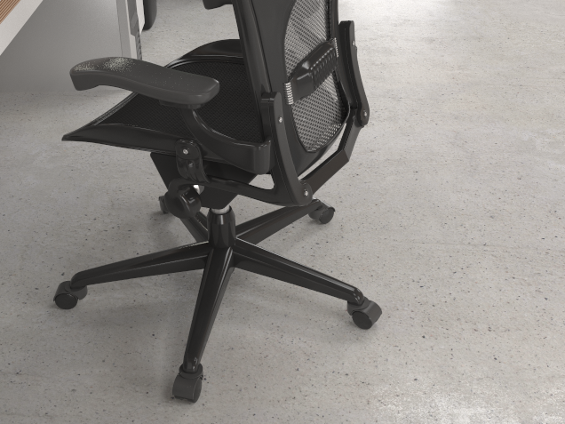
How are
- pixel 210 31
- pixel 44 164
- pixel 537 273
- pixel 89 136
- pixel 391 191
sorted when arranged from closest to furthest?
1. pixel 89 136
2. pixel 537 273
3. pixel 391 191
4. pixel 44 164
5. pixel 210 31

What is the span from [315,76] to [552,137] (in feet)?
4.66

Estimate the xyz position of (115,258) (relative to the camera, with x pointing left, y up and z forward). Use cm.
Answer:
(44, -12, 212)

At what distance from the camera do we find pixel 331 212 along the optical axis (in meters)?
2.24

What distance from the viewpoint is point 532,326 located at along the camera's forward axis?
1.87 meters

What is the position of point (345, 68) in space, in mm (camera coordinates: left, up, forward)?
(-146, 332, 1807)

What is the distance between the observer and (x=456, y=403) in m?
1.68

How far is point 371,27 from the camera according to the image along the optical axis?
3664mm

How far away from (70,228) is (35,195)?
0.24m

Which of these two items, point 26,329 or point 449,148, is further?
point 449,148

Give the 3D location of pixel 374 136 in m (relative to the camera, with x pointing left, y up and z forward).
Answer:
(-0.32, 0.26, 2.70)

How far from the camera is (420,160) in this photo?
8.39ft

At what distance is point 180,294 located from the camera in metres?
1.99

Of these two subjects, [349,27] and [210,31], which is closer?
[349,27]

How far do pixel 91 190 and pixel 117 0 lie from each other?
849 mm

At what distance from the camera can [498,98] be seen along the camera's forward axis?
117 inches

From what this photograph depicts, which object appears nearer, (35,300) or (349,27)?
(349,27)

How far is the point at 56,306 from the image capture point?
1.96 m

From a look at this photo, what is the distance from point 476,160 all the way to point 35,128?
5.02 feet

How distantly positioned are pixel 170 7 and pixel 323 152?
2574 millimetres

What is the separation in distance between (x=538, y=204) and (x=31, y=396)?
148 cm

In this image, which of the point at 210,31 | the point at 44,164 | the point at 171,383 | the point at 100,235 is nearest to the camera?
the point at 171,383

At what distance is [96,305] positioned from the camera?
1.96m
